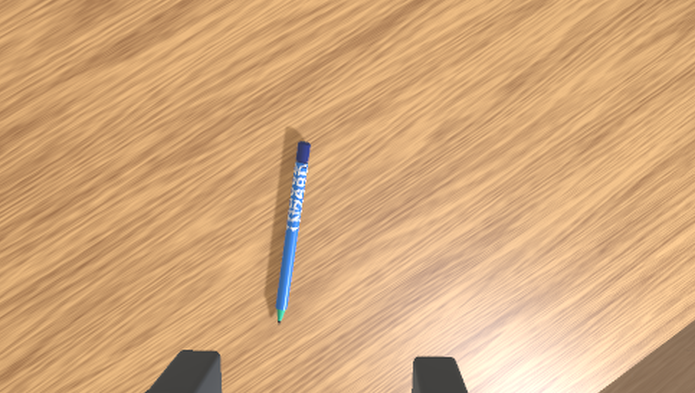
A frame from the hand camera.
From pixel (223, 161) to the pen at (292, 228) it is 2.1 inches.
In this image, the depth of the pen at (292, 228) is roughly 12.2 inches.
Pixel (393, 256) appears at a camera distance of 13.7 inches.
